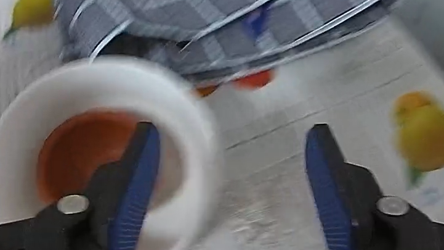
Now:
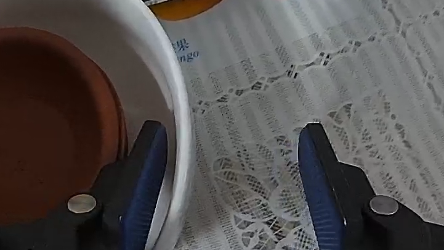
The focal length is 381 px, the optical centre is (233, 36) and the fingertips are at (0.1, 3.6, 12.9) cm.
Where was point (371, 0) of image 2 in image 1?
[313, 89]
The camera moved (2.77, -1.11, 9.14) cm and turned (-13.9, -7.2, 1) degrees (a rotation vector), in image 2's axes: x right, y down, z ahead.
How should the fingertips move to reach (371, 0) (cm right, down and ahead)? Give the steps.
Same point in image 1: (313, 89)
Lens distortion: small
With the camera's turn undone = (313, 89) rotated by (13.9, 7.2, -1) degrees = (365, -6)
Parallax in x = 365 - 371 = -6 px, too small to triangulate
Depth ≈ 17.0 cm
Right of the camera ≈ 6.5 cm
Down from the camera ≈ -1.7 cm
From the fingertips = (right, down, depth) - fingertips = (6.5, -1.7, 17.0) - (0.1, 3.6, 12.9) = (6.4, -5.3, 4.1) cm
Between the fingers? no
